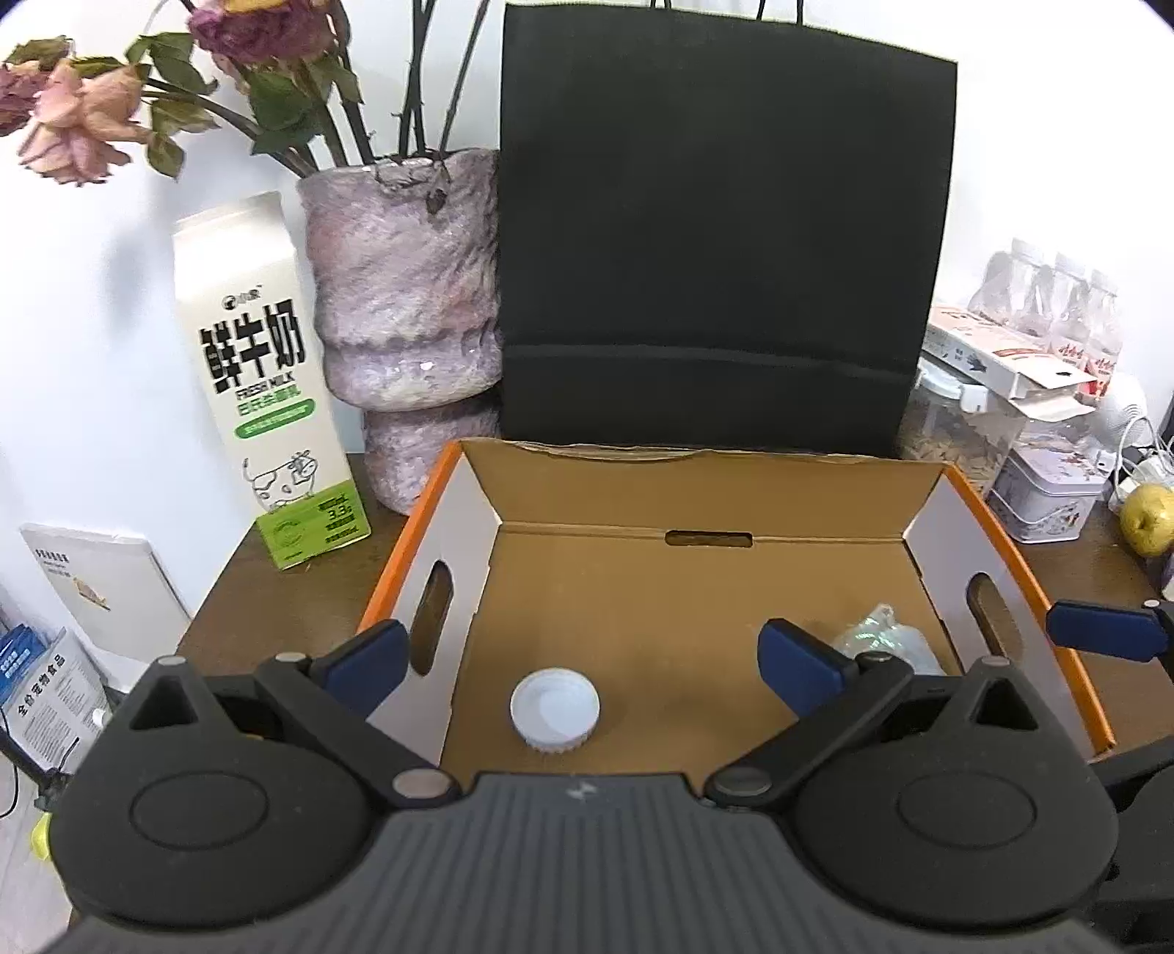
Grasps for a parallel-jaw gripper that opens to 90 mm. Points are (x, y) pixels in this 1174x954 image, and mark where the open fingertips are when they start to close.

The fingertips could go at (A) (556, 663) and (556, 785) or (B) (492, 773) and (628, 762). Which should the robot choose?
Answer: A

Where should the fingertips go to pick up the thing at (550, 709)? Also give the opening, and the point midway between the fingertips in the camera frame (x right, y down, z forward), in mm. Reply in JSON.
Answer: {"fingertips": [[492, 725], [619, 715]], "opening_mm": 62, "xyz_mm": [-14, 111, 247]}

